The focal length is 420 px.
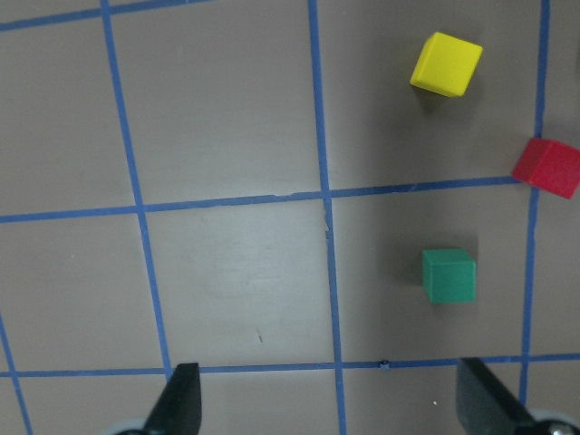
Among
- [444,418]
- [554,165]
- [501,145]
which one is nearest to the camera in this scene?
[554,165]

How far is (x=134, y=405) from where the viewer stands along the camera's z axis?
61.5 centimetres

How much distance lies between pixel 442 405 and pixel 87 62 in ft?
2.068

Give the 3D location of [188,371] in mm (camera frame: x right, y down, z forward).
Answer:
(-34, 50, 137)

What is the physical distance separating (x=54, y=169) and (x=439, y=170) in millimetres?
479

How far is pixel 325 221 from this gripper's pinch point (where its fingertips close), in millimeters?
365

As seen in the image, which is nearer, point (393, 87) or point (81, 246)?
point (393, 87)

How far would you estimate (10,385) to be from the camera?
2.061 feet

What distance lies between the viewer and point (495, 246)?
507mm

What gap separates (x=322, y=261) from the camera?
1.749ft

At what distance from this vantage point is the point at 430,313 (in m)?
0.536

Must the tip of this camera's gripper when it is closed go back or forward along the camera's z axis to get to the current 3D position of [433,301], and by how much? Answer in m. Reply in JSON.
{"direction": "forward", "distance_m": 0.320}

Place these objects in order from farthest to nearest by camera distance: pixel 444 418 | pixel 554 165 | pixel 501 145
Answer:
pixel 444 418, pixel 501 145, pixel 554 165

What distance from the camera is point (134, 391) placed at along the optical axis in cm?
60.9

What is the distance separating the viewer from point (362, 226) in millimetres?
517

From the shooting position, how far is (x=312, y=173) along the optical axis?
0.507 metres

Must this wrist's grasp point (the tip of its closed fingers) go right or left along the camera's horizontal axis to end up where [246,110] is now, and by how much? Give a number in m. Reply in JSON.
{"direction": "left", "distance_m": 0.066}

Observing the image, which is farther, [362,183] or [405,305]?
[405,305]

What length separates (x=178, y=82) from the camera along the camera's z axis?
49.6 cm

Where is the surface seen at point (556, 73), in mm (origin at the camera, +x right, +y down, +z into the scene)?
(288, -158, 455)

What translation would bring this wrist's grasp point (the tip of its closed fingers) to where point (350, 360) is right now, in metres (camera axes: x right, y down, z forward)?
(0.065, 0.132, 0.403)

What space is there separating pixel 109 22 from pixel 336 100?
0.279m

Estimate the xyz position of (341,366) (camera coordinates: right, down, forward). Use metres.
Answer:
(0.066, 0.199, 0.567)

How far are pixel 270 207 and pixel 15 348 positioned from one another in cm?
43.7

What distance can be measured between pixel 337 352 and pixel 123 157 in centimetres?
37.5

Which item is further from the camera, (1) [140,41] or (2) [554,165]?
(1) [140,41]

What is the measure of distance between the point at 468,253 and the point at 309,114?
10.06 inches
